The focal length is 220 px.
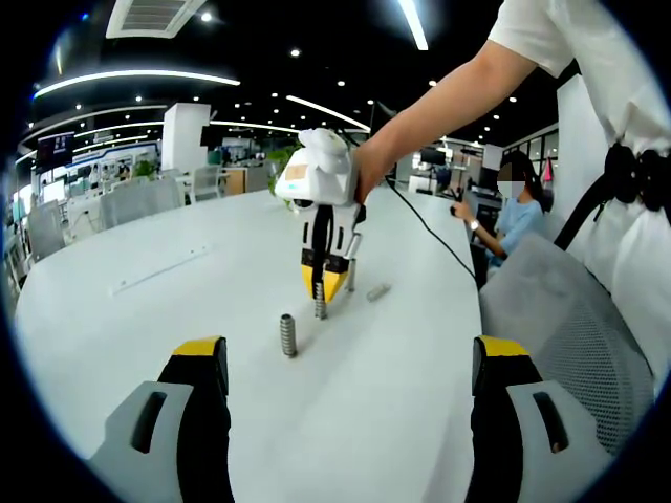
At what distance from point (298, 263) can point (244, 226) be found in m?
0.30

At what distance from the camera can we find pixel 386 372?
0.713ft

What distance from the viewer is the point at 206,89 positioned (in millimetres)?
3372

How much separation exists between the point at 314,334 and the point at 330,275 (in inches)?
3.21

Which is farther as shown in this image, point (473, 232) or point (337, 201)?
point (473, 232)

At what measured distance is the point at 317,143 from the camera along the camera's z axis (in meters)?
0.19

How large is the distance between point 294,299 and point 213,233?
392mm

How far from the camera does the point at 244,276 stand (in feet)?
1.23

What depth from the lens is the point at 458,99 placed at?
8.22 inches

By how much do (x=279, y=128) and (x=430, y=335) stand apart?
6964 millimetres

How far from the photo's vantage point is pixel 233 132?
5.37 m

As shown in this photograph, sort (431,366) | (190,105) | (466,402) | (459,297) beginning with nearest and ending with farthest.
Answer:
(466,402)
(431,366)
(459,297)
(190,105)

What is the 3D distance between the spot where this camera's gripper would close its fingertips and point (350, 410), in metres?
0.11

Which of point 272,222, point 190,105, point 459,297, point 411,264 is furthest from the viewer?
point 190,105

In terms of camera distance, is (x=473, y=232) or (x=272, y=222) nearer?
(x=272, y=222)

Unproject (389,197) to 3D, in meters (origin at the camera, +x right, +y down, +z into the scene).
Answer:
(0.276, -0.309, 1.370)

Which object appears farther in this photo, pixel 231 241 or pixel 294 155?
pixel 231 241

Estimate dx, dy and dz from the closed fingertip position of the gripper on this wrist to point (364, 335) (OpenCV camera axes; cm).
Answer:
(2.0, 5.8, 15.7)

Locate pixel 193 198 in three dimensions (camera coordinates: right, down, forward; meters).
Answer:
(-1.946, -0.609, 2.316)

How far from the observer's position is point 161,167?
3833mm

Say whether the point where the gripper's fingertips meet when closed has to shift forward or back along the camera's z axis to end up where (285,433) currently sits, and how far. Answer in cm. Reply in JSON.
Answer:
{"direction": "forward", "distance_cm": 2.3}

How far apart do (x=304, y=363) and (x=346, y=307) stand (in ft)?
0.40

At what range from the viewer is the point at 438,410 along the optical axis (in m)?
0.17

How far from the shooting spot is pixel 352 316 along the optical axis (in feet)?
1.01

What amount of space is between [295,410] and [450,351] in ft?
0.66

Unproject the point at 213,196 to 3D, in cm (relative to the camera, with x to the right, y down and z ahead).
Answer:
(-183.7, -69.1, 264.5)

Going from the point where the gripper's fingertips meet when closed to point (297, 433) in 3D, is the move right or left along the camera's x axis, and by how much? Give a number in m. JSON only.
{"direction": "left", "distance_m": 0.046}
